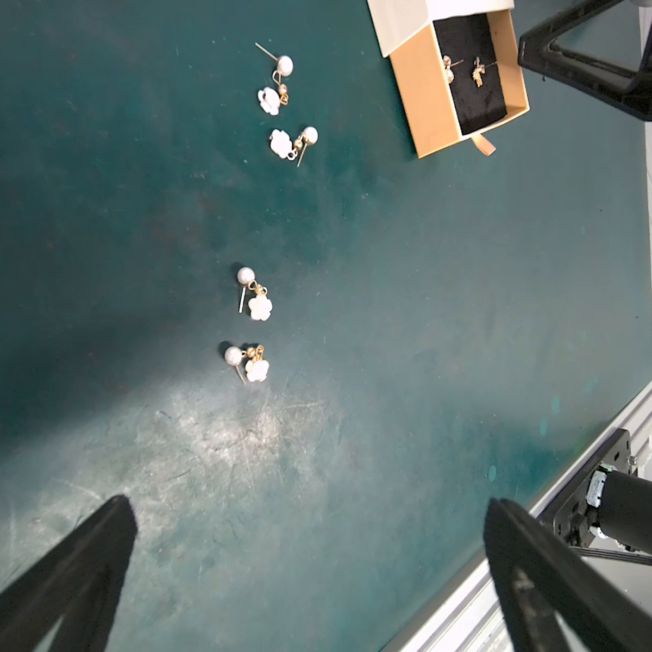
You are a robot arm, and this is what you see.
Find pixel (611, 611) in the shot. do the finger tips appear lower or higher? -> higher
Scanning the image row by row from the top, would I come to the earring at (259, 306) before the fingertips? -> yes
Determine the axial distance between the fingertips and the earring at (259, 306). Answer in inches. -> 3.6
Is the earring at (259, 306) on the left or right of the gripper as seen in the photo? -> left
